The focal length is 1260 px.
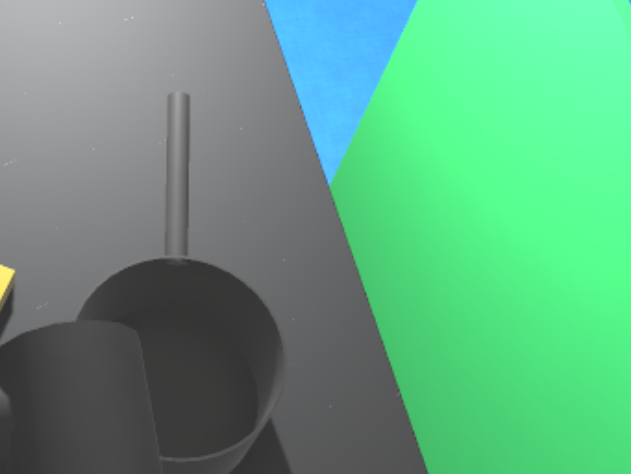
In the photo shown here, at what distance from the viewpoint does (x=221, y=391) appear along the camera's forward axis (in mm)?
1243

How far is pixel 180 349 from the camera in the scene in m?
1.254

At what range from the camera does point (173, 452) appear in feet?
3.947

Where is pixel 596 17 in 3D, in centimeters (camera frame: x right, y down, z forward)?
(31.0, -24.2, 138.6)

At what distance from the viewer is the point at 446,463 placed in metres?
1.962

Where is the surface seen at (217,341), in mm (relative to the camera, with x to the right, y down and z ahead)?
(-99, 105, 1267)

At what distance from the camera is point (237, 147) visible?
1.386 metres

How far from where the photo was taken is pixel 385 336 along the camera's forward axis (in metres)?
2.113

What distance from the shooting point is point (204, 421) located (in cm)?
122.5

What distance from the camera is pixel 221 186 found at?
1.358m

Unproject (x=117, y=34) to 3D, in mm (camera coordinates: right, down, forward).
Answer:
(-224, -229, 1420)

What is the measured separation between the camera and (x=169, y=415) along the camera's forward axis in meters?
1.219
